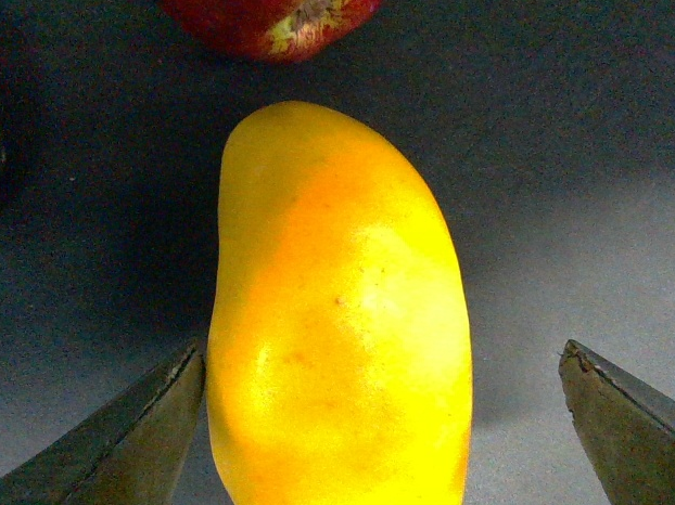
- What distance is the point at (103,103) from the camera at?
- about 14.4 cm
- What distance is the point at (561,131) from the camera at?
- about 14.8 cm
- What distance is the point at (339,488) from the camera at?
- about 8.2 cm
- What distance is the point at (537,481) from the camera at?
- about 13.3 cm
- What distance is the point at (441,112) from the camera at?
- about 14.5 cm
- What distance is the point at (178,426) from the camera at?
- about 8.4 cm
